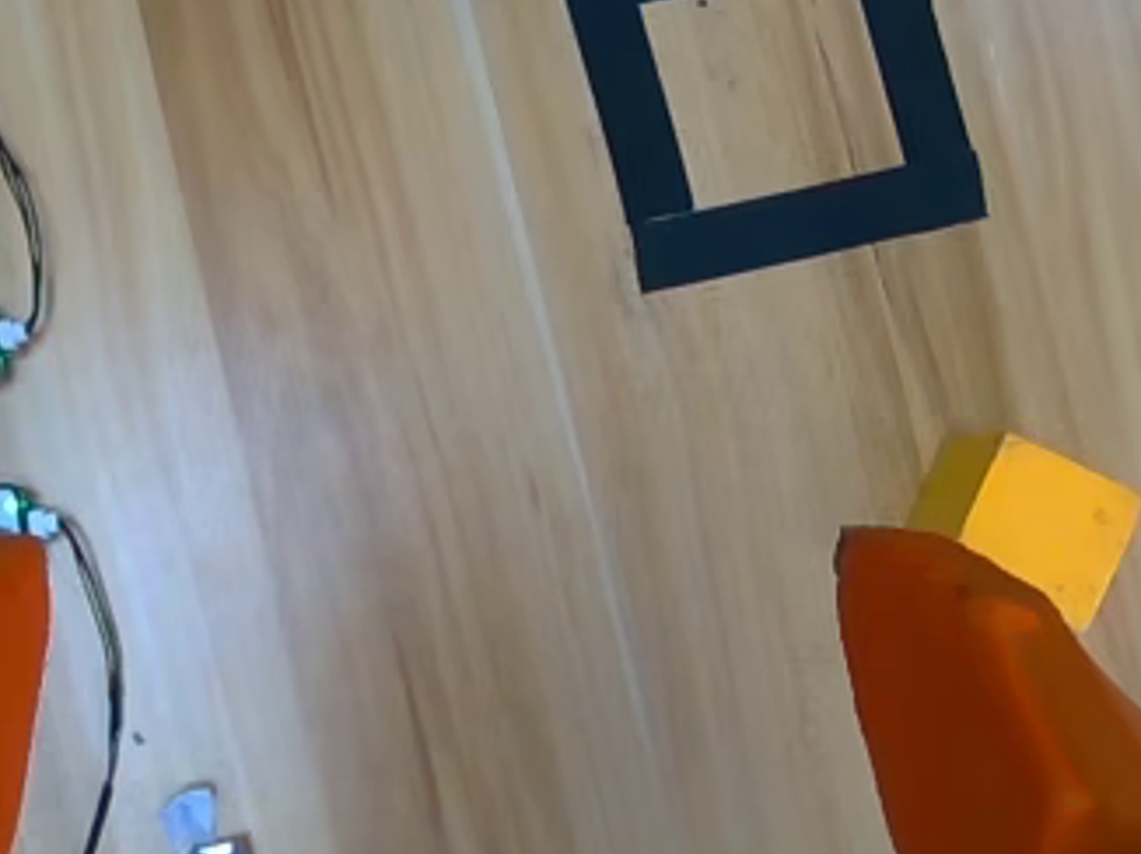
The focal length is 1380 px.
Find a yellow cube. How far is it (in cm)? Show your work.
Position in the image: (1041, 516)
Edge pixels: (933, 474), (1117, 566)
Apparent size = √((1117 − 933)² + (566 − 474)²) = 206 px
Actual size ≈ 5.1 cm
Distance from the camera = focal length × actual size ÷ apparent size = 1380 × 5.1 ÷ 206 = 34.2 cm
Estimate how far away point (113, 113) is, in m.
0.385
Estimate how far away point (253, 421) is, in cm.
38.2
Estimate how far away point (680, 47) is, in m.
0.390
